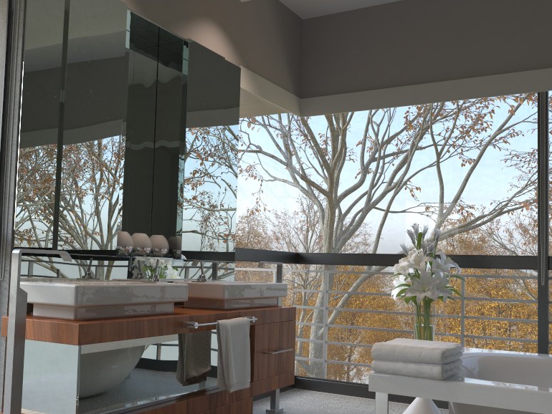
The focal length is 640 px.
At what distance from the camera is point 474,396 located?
2.56 meters

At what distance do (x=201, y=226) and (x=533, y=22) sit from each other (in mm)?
2654

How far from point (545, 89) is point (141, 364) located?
3213mm

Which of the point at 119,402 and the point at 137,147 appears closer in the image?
the point at 119,402

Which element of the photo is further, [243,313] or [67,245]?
[243,313]

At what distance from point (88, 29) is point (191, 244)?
4.47 feet

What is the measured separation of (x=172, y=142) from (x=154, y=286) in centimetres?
120

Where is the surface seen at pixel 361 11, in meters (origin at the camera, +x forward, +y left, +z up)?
(5.05, -0.67, 1.53)

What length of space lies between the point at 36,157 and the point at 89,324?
849 millimetres

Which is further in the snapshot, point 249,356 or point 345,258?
point 345,258

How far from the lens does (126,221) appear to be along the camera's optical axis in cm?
364

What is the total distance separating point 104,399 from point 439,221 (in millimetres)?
14884

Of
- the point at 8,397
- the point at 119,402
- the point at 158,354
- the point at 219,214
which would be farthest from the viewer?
the point at 219,214

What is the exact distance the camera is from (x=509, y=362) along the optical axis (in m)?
3.55

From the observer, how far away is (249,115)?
9837 millimetres

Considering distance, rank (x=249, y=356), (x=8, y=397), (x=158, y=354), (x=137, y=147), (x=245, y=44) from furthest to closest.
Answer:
(x=245, y=44) > (x=137, y=147) > (x=249, y=356) > (x=158, y=354) > (x=8, y=397)

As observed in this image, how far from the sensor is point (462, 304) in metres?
7.97

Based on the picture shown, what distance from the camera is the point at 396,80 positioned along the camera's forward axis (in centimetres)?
485

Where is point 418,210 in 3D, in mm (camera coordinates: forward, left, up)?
(6819, -1509, -44)

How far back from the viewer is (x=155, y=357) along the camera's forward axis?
9.38ft

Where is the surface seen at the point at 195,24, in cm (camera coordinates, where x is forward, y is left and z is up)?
(395, 50, 113)

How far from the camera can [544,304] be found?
13.8 feet

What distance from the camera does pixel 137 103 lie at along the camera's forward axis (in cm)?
376
